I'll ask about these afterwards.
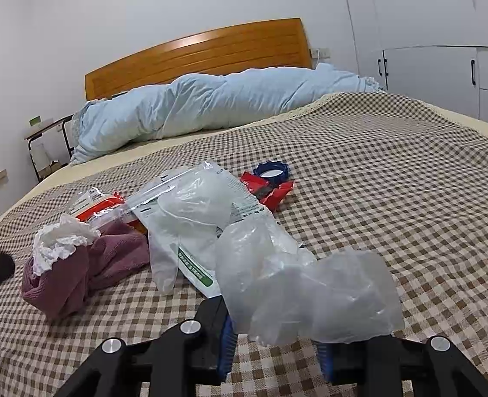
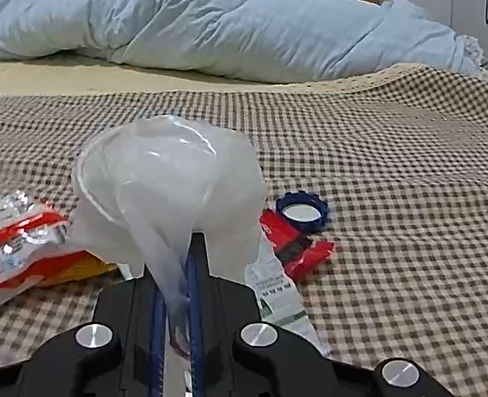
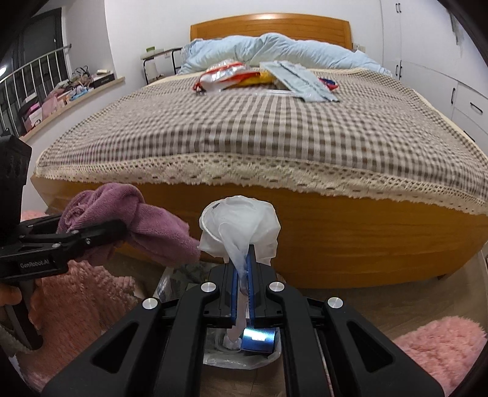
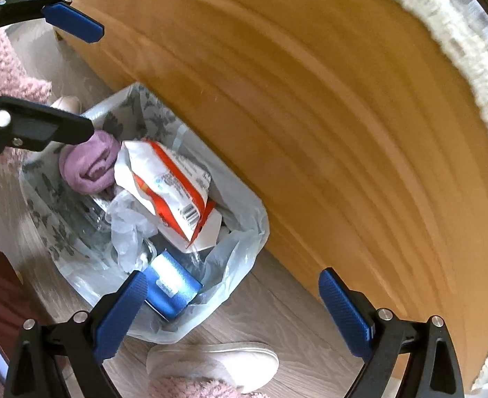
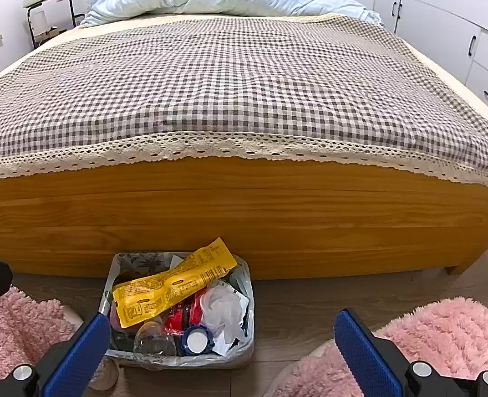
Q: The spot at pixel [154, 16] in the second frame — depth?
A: I'd estimate 95.9 centimetres.
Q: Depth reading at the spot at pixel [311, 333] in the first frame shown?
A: That's 6.7 centimetres.
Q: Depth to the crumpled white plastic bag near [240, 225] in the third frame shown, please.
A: 11.2 centimetres or so.
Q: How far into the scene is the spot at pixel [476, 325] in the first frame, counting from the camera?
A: It's about 10.6 centimetres away.
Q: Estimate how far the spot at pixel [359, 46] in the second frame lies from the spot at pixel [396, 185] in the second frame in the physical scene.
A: That's roughly 49.6 centimetres.
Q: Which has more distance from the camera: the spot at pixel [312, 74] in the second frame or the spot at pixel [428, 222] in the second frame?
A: Probably the spot at pixel [312, 74] in the second frame.
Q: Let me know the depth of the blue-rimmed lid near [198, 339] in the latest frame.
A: It's 39.0 centimetres away.
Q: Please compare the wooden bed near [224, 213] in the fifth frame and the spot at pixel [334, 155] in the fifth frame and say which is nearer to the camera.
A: I'd say the spot at pixel [334, 155] in the fifth frame.
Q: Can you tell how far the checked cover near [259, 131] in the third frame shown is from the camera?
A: Roughly 18.9 centimetres from the viewpoint.
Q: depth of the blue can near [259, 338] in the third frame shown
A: Approximately 28.3 centimetres.
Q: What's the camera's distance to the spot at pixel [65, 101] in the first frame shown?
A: Around 177.2 centimetres.
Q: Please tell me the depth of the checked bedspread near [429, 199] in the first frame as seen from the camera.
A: Approximately 24.9 centimetres.
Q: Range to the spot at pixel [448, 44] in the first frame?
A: Estimated at 83.9 centimetres.
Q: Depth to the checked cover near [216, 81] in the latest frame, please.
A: Depth: 39.5 centimetres.
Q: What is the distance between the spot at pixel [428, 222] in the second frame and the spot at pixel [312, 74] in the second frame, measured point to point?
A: Estimated: 52.6 centimetres.
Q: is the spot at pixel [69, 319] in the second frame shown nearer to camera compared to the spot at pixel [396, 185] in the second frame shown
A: Yes.
